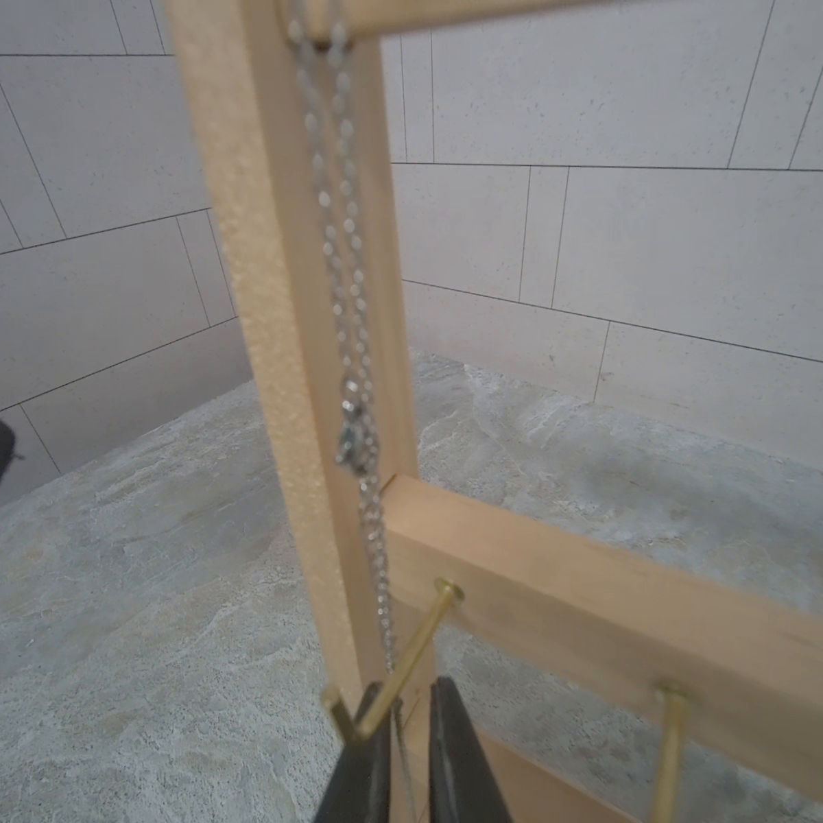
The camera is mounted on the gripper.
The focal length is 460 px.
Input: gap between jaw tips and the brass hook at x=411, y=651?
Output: 1.5 centimeters
